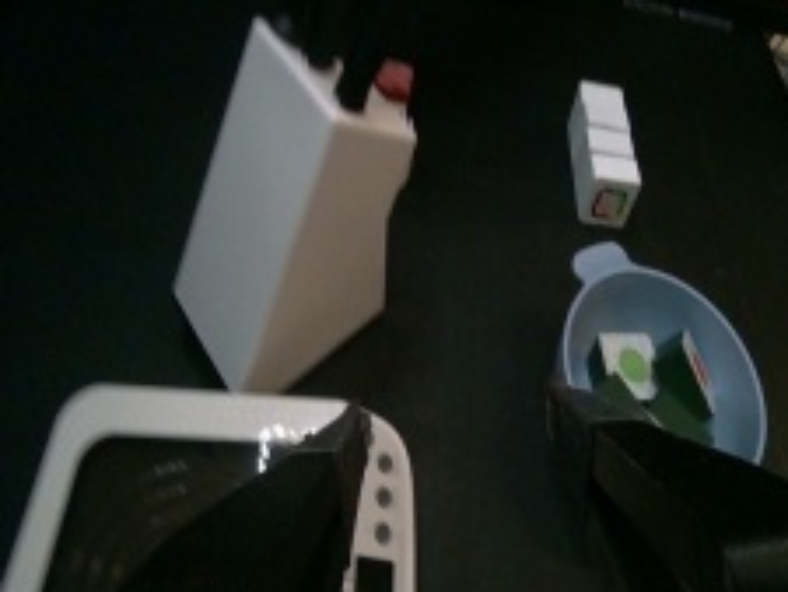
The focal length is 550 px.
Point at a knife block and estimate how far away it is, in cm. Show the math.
Location: (285, 253)
Opposite edges: (205, 191), (386, 245)
Span in pixels = sqrt((386 - 205)**2 + (245 - 191)**2) = 189 px
Real span ~ 10.0 cm
Depth = focal length * real span / span in pixels = 550 * 10.0 / 189 = 29.1 cm
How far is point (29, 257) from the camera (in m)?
0.347
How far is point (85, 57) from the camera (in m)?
0.430
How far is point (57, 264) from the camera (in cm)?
34.7
